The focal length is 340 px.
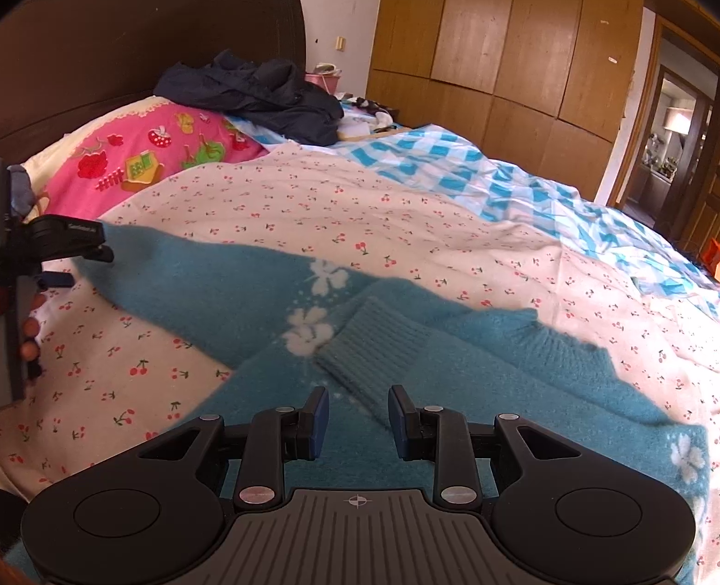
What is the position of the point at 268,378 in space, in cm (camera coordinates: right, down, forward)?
(-6.0, 5.6, 21.6)

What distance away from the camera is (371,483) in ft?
0.585

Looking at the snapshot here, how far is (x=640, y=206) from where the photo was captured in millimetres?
3472

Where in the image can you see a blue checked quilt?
(510,177)

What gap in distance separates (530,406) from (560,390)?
0.143 ft

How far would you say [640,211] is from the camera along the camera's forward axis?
325.1 centimetres

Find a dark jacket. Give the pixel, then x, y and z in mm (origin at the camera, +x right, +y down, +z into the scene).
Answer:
(252, 97), at (-225, -418, 622)

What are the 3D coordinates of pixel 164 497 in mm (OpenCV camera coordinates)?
(-37, 37, 48)

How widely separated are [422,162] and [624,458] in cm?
71.6

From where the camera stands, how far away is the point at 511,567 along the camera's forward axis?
0.036m

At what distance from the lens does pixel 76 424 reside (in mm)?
163

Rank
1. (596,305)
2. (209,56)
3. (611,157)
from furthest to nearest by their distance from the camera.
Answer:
(611,157) → (209,56) → (596,305)

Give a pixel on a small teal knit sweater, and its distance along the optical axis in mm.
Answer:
(275, 380), 217 mm

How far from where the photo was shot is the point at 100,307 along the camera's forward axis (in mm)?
268

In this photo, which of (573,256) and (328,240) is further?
(573,256)

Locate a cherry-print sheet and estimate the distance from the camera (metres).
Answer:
[358,209], 0.502 metres

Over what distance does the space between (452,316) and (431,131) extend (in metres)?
0.945

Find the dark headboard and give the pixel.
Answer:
(142, 48)

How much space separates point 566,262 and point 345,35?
185.6 centimetres

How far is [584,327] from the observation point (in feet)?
1.115

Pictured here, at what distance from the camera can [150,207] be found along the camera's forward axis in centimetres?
41.9

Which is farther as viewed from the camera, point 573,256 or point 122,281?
point 573,256
